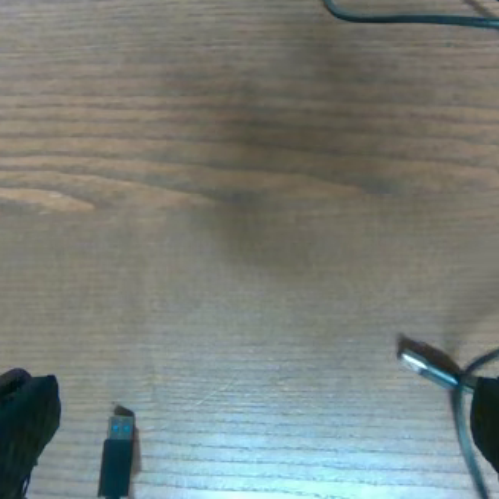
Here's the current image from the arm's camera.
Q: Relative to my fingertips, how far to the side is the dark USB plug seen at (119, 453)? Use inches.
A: left by 3.0
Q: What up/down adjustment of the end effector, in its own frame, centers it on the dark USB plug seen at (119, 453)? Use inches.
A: down by 5.9
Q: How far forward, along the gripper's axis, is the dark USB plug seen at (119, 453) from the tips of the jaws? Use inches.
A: 4.3
